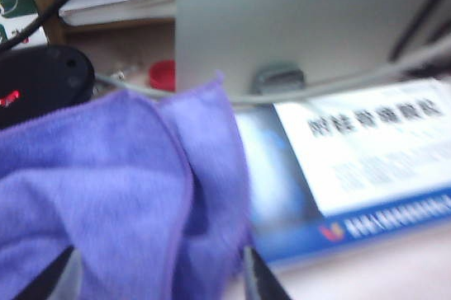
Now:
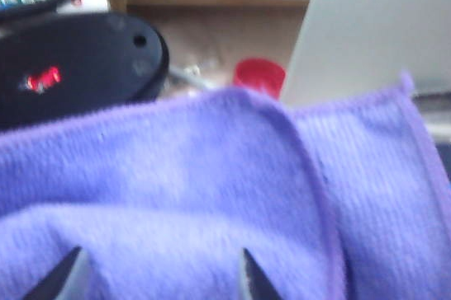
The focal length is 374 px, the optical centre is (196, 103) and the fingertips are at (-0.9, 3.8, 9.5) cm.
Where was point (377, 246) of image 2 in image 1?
[206, 166]
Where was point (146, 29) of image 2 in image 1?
[75, 54]
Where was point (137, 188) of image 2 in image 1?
[77, 156]
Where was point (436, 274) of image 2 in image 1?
[234, 175]
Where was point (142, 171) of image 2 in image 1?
[80, 146]
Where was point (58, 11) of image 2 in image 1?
[12, 48]
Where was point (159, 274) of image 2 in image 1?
[87, 198]
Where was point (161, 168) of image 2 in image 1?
[91, 143]
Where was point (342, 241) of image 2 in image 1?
[190, 166]
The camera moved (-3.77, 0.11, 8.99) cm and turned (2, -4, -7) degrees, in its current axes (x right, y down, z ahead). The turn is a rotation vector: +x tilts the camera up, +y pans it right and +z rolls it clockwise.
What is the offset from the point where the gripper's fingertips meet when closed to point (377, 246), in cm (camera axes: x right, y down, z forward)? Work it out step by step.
Match in image 1: (206, 166)
Lens distortion: small
Corrected for the turn = (206, 166) rotated by (-2, 4, 7) degrees = (224, 182)
Disparity in x = 224 - 377 = -153 px
Pixels from centre = 224 - 196 = 28 px
Depth = (focal length × move right - pixels from centre × move ahead) / disparity = (374 × (-3.77) - 28 × 8.99) / (-153) = (-1409.98 - 251.72) / (-153) = -1661.7 / (-153) = 10.9 cm
Right of the camera = (x - centre x) × depth / focal length = (377 - 196) × 10.9 / 374 = 5.3 cm
Down from the camera = (y - centre y) × depth / focal length = (246 - 103) × 10.9 / 374 = 4.2 cm
From the fingertips = (right, down, depth) - fingertips = (5.3, 4.2, 10.9) - (-0.9, 3.8, 9.5) = (6.2, 0.4, 1.4) cm
Between the fingers? no
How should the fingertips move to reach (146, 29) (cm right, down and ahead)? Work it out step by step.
Match in image 1: (75, 54)
Lens distortion: small
Corrected for the turn = (75, 54) rotated by (-2, 4, 7) degrees = (110, 56)
Disparity in x = 110 - 146 = -36 px
Pixels from centre = 110 - 196 = -86 px
Depth = (focal length × move right - pixels from centre × move ahead) / disparity = (374 × (-3.77) - (-86) × 8.99) / (-36) = (-1409.98 - (-773.14)) / (-36) = -636.84 / (-36) = 17.7 cm
Right of the camera = (x - centre x) × depth / focal length = (146 - 196) × 17.7 / 374 = -2.4 cm
Down from the camera = (y - centre y) × depth / focal length = (29 - 103) × 17.7 / 374 = -3.5 cm
From the fingertips = (right, down, depth) - fingertips = (-2.4, -3.5, 17.7) - (-0.9, 3.8, 9.5) = (-1.5, -7.3, 8.2) cm
Between the fingers? no
